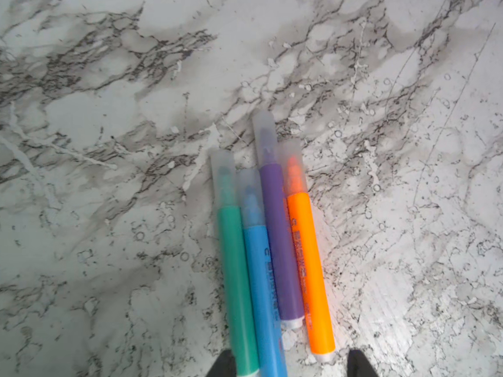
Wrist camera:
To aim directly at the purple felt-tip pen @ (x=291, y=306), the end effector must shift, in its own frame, down.
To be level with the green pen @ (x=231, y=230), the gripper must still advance 92 millimeters.
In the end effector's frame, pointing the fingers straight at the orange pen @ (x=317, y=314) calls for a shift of 18 millimeters right and 52 millimeters down.
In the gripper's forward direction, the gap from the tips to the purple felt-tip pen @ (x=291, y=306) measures 68 millimeters.
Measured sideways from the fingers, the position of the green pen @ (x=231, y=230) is 36 millimeters left.
